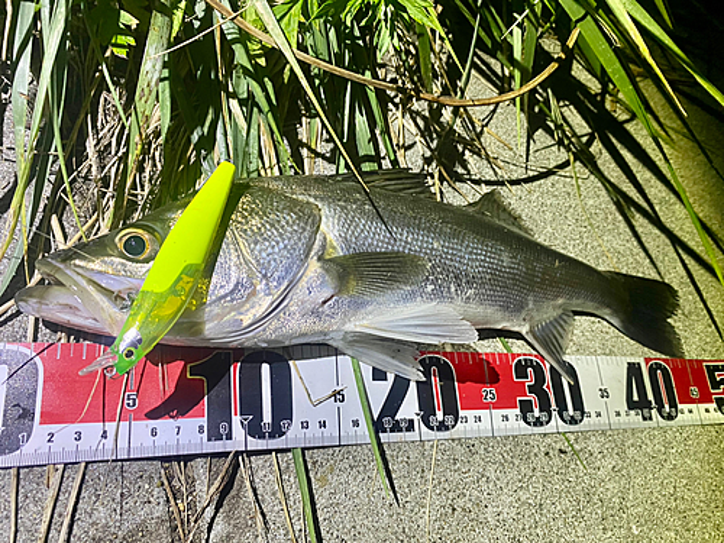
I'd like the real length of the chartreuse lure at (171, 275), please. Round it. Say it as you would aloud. Eleven centimetres.
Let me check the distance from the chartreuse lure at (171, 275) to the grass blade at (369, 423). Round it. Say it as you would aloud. Thirteen centimetres.
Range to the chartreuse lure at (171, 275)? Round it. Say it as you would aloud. Twenty-seven centimetres.
